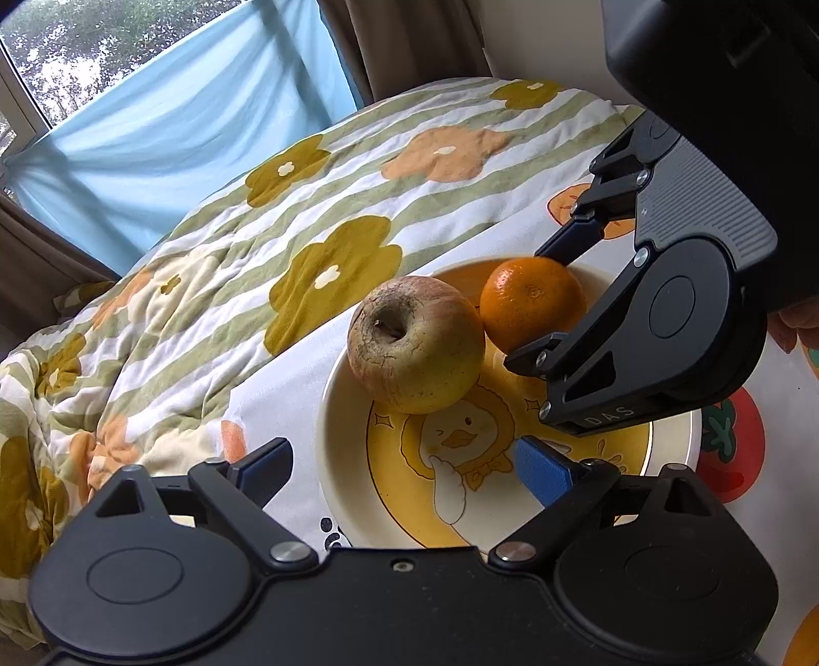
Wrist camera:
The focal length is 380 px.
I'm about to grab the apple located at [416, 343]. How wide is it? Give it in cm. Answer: 7.1 cm
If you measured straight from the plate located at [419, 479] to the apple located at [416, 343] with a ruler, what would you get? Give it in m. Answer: 0.075 m
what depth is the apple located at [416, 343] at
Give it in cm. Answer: 17.5 cm
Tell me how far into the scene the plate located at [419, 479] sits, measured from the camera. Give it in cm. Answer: 19.7 cm
